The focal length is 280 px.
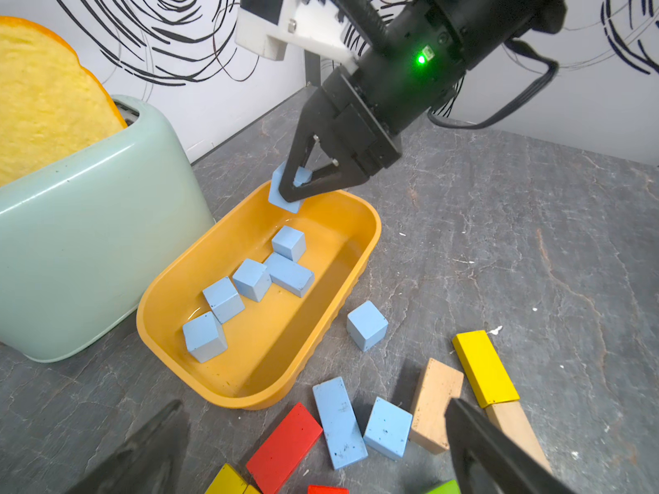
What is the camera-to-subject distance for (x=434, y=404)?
22.7 centimetres

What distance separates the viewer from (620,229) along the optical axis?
38.7 centimetres

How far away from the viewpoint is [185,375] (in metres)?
0.204

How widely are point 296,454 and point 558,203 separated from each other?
0.466 m

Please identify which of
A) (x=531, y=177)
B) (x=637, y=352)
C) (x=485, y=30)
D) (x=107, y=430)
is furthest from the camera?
(x=531, y=177)

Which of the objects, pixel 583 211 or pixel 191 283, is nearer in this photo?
pixel 191 283

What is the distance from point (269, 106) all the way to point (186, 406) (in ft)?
1.986

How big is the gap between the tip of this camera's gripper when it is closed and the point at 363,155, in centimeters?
14.8

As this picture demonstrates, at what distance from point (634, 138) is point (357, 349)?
60.9 centimetres

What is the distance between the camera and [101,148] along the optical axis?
0.221 meters

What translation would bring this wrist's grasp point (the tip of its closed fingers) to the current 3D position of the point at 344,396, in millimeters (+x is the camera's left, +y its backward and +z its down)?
(-17, -149, 73)

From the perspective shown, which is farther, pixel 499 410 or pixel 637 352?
pixel 637 352

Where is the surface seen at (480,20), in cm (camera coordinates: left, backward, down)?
(-8.4, -15.9, -11.8)

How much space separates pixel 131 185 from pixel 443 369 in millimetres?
318

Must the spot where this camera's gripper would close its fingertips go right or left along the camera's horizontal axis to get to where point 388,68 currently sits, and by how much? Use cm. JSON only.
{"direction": "right", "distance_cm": 4.1}

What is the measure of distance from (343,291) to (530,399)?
0.192 metres

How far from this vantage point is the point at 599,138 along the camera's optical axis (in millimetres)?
525

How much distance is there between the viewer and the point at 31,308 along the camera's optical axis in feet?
0.710

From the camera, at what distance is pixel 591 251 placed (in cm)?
36.5

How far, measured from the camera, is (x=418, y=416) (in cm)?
22.2

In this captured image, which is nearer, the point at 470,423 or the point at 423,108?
the point at 470,423

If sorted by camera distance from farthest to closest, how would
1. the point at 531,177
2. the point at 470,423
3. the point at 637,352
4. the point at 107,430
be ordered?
the point at 531,177 > the point at 637,352 > the point at 107,430 > the point at 470,423

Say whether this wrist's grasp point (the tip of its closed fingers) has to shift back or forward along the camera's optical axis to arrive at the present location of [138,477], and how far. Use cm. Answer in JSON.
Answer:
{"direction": "back", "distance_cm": 2.9}

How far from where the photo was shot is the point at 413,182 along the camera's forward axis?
45.4 centimetres

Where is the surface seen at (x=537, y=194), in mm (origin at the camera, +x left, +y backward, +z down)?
(-313, -433, -75)

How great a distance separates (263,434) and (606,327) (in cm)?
35.9

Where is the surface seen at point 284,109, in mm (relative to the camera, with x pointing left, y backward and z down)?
(104, -624, -292)
